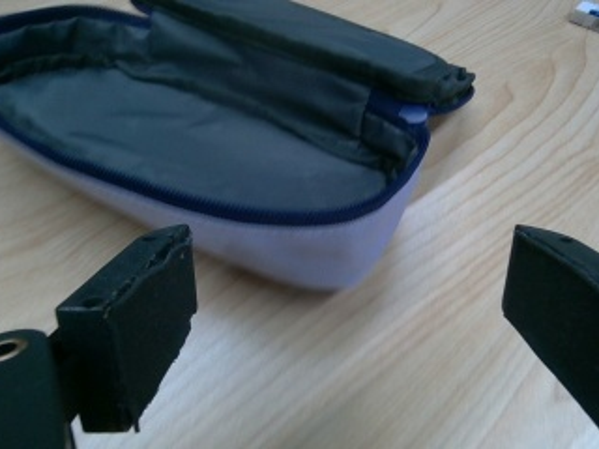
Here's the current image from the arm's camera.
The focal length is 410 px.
<question>Need to know if the point at column 107, row 317 is further from the camera than the case at column 195, row 131.
A. Yes
B. No</question>
<answer>B.</answer>
<question>From the camera, how far is the point at column 292, row 238?
A. 4.3 centimetres
B. 8.4 centimetres
C. 2.2 centimetres
D. 16.2 centimetres</question>
<answer>D.</answer>
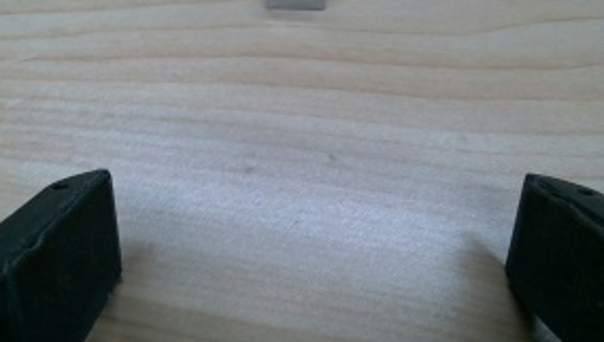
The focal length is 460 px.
<question>Need to know if the point at column 413, row 200 is further from the camera than the point at column 358, row 13.
A. Yes
B. No</question>
<answer>B.</answer>
<question>From the camera, how far is the point at column 228, row 330?
A. 5.1 centimetres
B. 9.2 centimetres
C. 29.8 centimetres
D. 16.6 centimetres</question>
<answer>B.</answer>
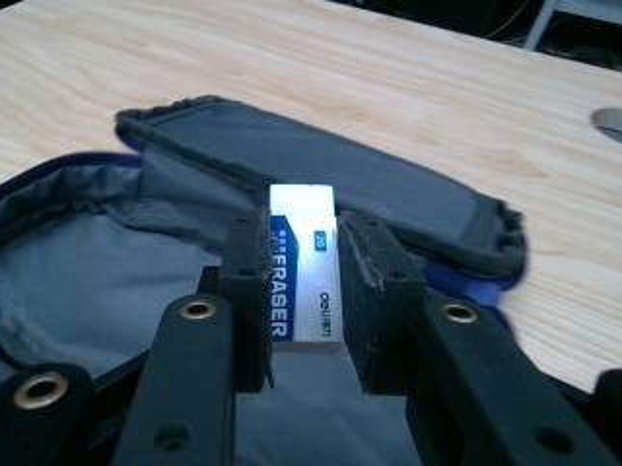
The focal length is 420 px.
<question>Need to know if the white eraser at column 302, row 278 is further from the camera than the point at column 508, row 228.
A. Yes
B. No</question>
<answer>B.</answer>
<question>From the camera, how far is the point at column 449, row 311?
A. 32.5 centimetres
B. 7.5 centimetres
C. 15.6 centimetres</question>
<answer>B.</answer>
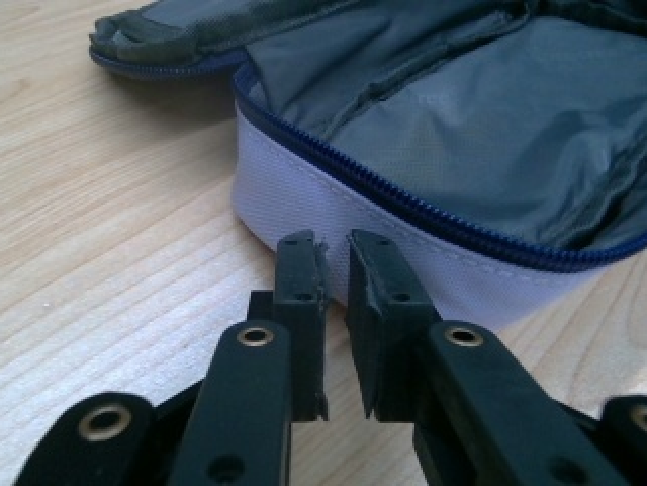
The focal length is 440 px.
<question>Need to know if the case wall at column 316, row 191 is further from the camera than the point at column 280, row 53.
A. Yes
B. No</question>
<answer>B.</answer>
<question>From the camera, how far is the point at column 243, row 195?
A. 28.7 centimetres
B. 6.2 centimetres
C. 13.3 centimetres
D. 2.9 centimetres</question>
<answer>C.</answer>
